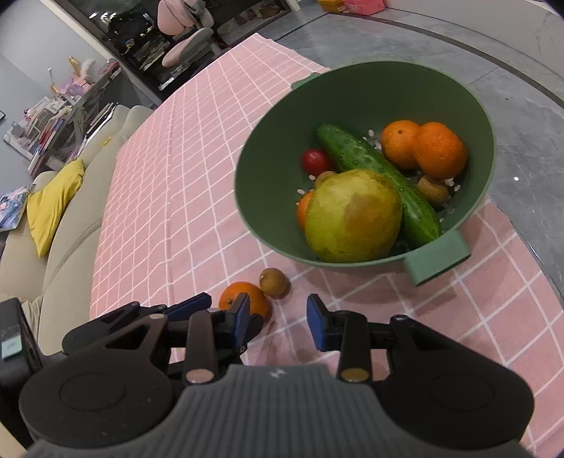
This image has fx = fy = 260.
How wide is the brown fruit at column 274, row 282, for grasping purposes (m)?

Maybe 0.031 m.

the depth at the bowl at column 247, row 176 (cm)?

The depth is 21.5 cm.

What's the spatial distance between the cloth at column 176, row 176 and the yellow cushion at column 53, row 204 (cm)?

Somewhere around 102.2 cm.

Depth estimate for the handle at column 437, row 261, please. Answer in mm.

Somewhere near 106 mm.

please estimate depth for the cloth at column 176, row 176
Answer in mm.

Its depth is about 440 mm.

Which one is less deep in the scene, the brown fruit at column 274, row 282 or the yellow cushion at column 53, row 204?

It looks like the brown fruit is nearer.

